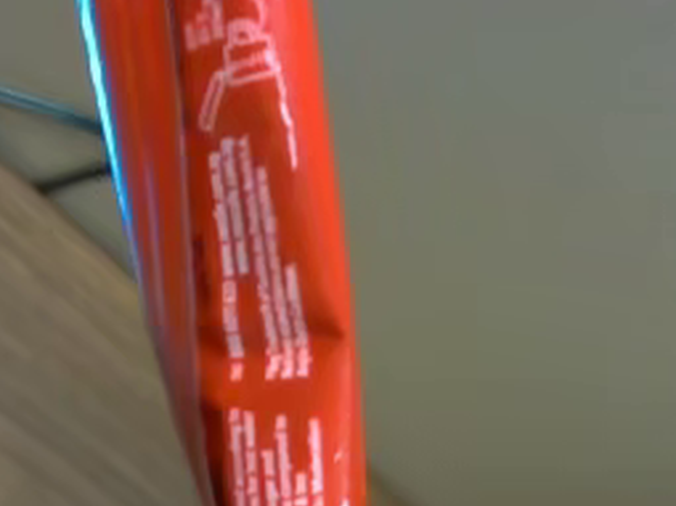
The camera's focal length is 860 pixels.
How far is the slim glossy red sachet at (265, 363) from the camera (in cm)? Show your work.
Physical size ≈ 1.8 cm
Edges: (168, 380), (354, 349)
Size in pixels = √((354 - 168)² + (380 - 349)²) = 189 px
Depth = focal length × physical size / size in pixels = 860 × 1.8 / 189 = 8.2 cm
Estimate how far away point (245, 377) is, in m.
0.080
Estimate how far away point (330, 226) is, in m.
0.080
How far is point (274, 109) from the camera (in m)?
0.078
